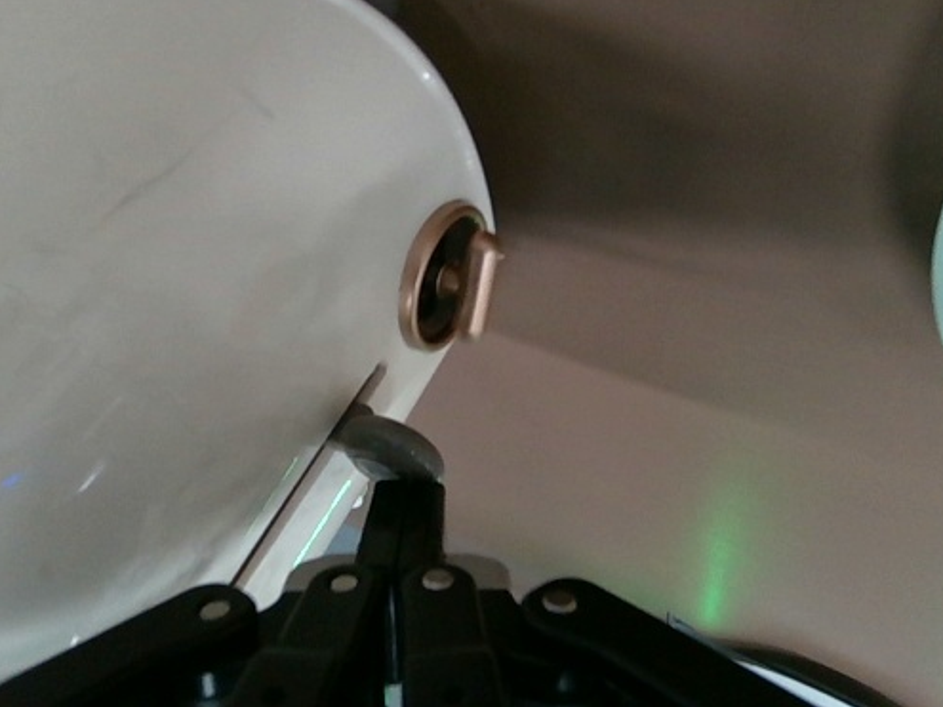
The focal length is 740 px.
**I'm curious how long the lever at (x=479, y=290) is.
(A) 37 mm (B) 25 mm**
A

**How far does the camera sit from the lever at (x=479, y=290)?
(A) 184 mm (B) 41 mm (C) 86 mm (D) 392 mm**
A

